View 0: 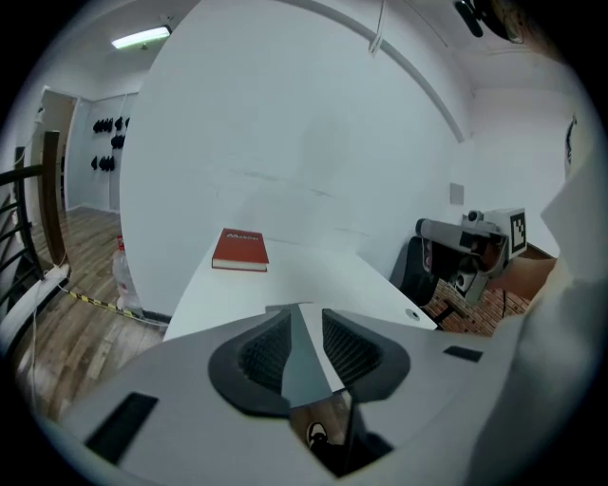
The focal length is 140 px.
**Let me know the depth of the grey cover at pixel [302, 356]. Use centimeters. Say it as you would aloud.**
Twenty-three centimetres.

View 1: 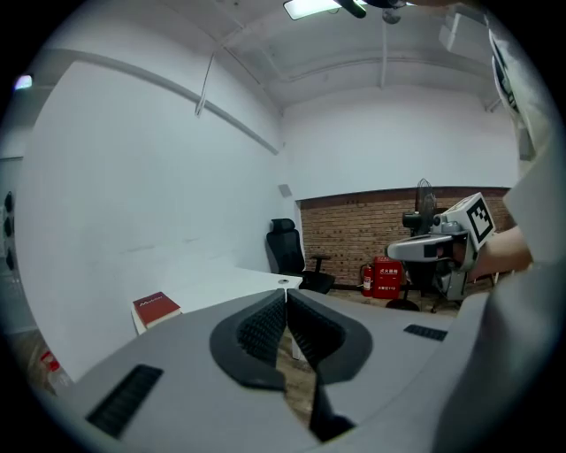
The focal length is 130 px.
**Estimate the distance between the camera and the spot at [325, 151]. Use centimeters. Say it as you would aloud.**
One hundred sixty-seven centimetres.

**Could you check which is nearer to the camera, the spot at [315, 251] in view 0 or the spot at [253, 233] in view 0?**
The spot at [253, 233] in view 0.

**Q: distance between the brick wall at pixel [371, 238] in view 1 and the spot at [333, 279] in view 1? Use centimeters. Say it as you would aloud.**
Eighty-two centimetres.

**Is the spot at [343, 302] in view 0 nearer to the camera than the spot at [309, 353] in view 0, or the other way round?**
The spot at [309, 353] in view 0.

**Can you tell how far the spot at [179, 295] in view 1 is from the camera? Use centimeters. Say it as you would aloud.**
Fifty-eight centimetres.

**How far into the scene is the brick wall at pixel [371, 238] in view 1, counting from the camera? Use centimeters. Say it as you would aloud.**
One hundred sixty-four centimetres.

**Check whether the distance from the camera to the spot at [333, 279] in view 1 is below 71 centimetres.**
Nope.

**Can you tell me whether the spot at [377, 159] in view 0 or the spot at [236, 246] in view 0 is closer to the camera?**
The spot at [236, 246] in view 0.

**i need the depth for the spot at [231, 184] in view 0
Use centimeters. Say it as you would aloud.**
Fifty-four centimetres.

